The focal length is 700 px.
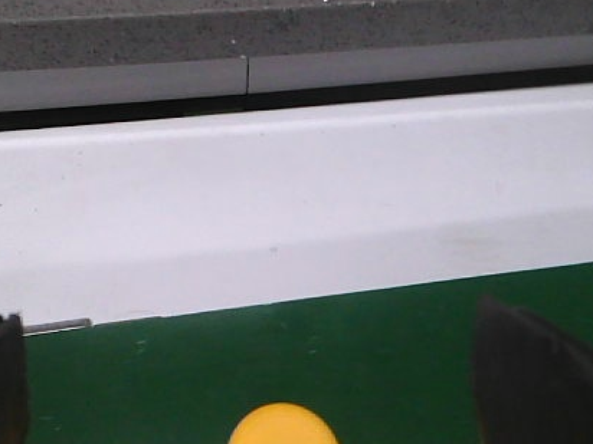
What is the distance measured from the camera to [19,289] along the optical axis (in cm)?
40.9

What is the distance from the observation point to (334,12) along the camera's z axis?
43.6 cm

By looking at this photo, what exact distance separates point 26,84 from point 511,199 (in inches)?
12.96

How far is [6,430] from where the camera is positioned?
0.094 metres

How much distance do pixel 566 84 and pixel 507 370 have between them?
19.38 inches

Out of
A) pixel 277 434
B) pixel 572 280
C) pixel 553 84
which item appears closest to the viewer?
pixel 277 434

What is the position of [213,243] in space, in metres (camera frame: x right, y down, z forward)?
(-0.052, 0.014, 0.440)

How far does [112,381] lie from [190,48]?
22.0 cm

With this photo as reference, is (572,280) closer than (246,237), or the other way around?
(572,280)

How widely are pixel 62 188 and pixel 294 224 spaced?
153mm

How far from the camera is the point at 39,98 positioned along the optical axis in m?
0.468

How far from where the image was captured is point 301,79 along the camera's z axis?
19.75 inches

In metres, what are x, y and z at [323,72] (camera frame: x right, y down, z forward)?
(0.019, -0.106, 0.498)

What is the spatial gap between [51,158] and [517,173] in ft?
1.037

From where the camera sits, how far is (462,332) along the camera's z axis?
1.138 ft

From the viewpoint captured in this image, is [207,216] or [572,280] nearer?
[572,280]

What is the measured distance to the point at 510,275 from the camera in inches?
14.39

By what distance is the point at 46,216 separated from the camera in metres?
0.439

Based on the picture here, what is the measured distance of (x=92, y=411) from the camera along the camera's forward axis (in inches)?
12.17

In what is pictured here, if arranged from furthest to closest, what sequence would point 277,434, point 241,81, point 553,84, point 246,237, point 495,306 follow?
point 553,84, point 241,81, point 246,237, point 277,434, point 495,306

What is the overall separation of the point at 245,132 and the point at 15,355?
40.4 centimetres

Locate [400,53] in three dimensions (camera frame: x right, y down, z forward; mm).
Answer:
(72, -117, 494)

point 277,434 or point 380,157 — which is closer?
point 277,434
